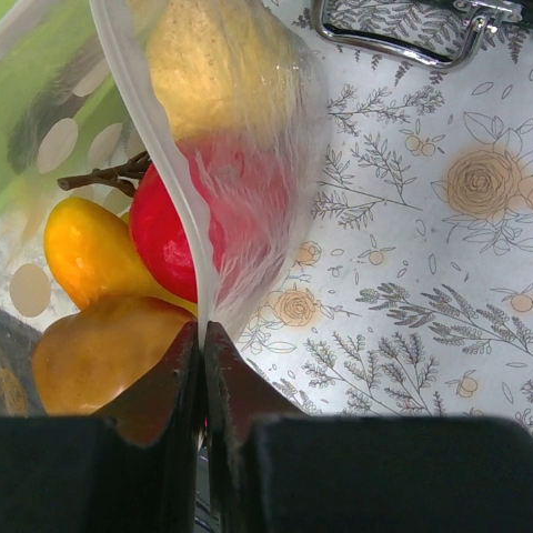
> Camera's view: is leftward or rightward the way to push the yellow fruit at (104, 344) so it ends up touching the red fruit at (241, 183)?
rightward
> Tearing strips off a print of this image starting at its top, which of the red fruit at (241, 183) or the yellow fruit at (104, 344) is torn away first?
the red fruit
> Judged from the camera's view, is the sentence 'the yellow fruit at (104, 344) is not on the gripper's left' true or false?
false
